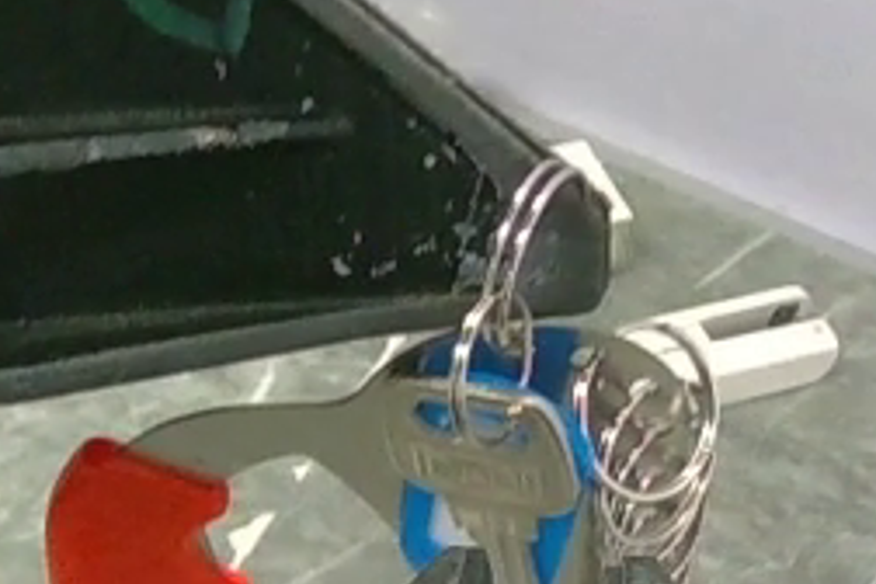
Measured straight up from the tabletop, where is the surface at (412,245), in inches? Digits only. 12.9
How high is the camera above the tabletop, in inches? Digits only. 17.2
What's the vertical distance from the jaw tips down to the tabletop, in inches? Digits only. 12.4
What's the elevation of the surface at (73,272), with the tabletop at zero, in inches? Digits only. 12.9
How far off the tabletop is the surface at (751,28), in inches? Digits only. 3.1
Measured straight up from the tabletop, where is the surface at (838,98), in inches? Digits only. 2.5
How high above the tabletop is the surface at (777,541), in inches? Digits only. 0.0
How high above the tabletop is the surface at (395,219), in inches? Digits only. 13.0
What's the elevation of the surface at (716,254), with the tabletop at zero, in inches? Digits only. 0.0
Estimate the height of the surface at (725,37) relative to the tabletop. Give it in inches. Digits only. 2.7
